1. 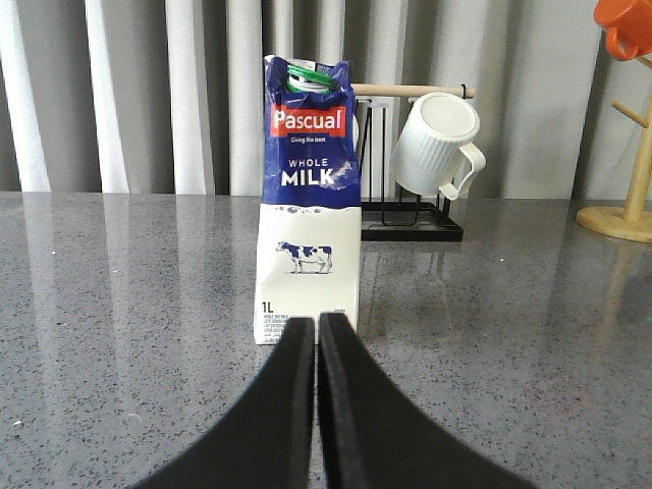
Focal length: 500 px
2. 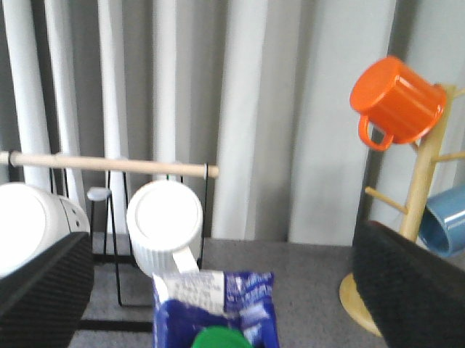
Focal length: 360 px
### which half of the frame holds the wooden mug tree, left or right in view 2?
right

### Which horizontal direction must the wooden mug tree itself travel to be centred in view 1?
left

